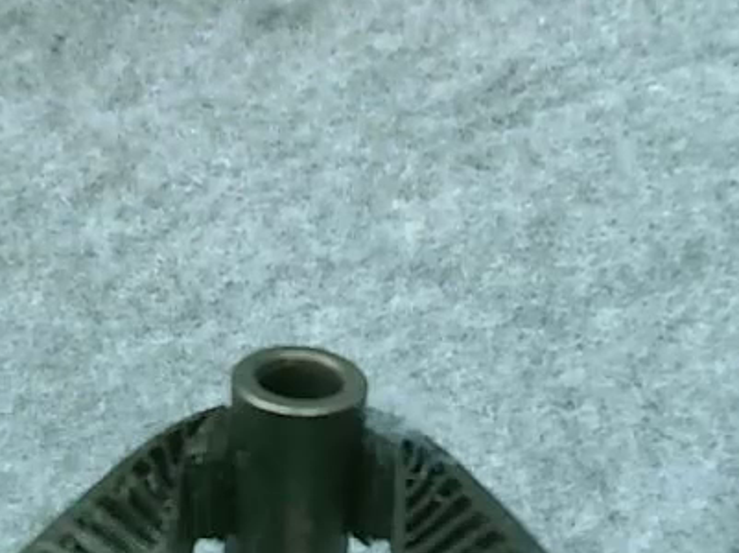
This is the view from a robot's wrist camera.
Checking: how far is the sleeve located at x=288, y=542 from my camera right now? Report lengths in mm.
114 millimeters
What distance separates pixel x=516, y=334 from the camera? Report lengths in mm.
167 millimeters
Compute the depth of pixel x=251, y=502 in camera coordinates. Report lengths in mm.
113 millimeters
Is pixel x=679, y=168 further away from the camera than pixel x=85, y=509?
Yes
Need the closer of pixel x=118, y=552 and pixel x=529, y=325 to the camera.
Pixel x=118, y=552
